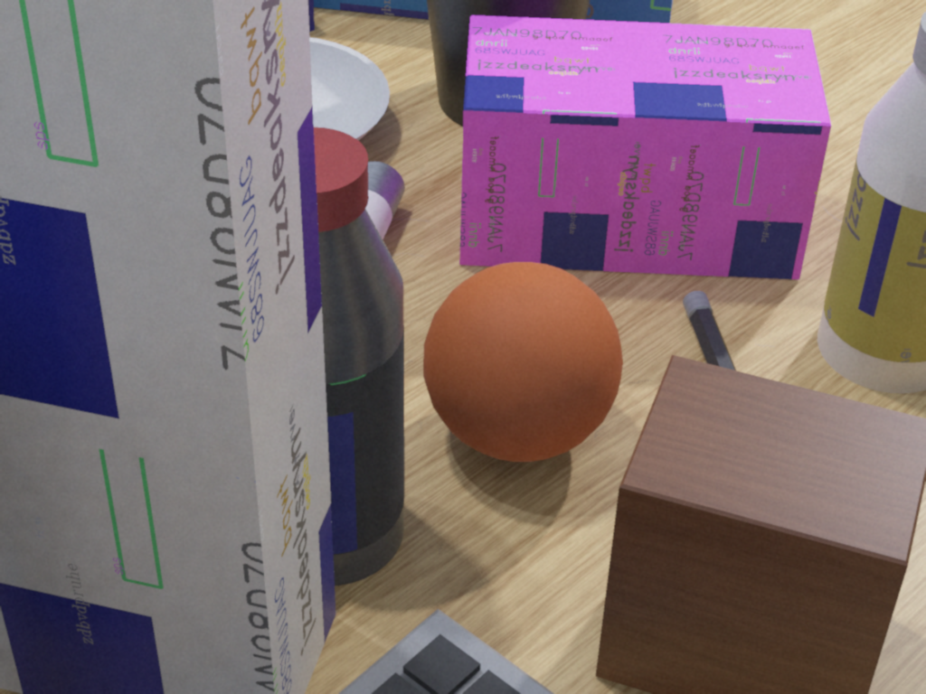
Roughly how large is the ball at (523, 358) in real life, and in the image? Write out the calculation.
Actual size: about 6.5 cm
Edge pixels: (523, 262), (523, 461)
Apparent size = 461 - 262 = 199 px
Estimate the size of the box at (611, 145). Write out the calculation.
Actual size: about 13.1 cm
Edge pixels: (463, 139), (824, 155)
Apparent size = sqrt((824 - 463)^2 + (155 - 139)^2) = 361 px
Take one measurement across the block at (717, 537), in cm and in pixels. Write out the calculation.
Actual size: about 7.7 cm
Edge pixels: (616, 512), (902, 584)
Apparent size = sqrt((902 - 616)^2 + (584 - 512)^2) = 295 px
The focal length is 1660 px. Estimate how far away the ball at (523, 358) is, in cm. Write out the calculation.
Distance = focal length * actual size / apparent size = 1660 * 6.5 / 199 = 54.2 cm
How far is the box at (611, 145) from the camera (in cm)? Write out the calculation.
Distance = focal length * actual size / apparent size = 1660 * 13.1 / 361 = 60.2 cm
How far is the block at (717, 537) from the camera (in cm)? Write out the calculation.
Distance = focal length * actual size / apparent size = 1660 * 7.7 / 295 = 43.3 cm
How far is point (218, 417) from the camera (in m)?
0.39
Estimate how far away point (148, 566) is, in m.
0.43
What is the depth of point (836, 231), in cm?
66.6
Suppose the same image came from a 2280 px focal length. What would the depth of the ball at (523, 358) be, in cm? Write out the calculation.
Distance = focal length * actual size / apparent size = 2280 * 6.5 / 199 = 74.5 cm
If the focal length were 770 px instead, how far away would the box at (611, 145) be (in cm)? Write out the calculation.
Distance = focal length * actual size / apparent size = 770 * 13.1 / 361 = 27.9 cm
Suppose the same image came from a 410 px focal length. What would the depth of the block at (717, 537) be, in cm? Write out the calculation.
Distance = focal length * actual size / apparent size = 410 * 7.7 / 295 = 10.7 cm
